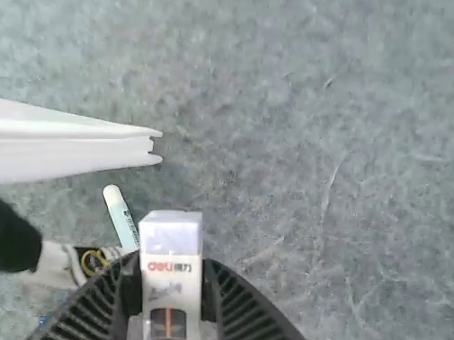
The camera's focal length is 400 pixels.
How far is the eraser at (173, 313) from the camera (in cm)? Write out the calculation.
Actual size: about 1.7 cm
Edge pixels: (142, 313), (201, 313)
Size in pixels = 201 - 142 = 59 px
Depth = focal length * actual size / size in pixels = 400 * 1.7 / 59 = 11.5 cm
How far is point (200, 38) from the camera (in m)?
0.302
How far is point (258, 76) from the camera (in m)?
0.291
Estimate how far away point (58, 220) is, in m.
0.281
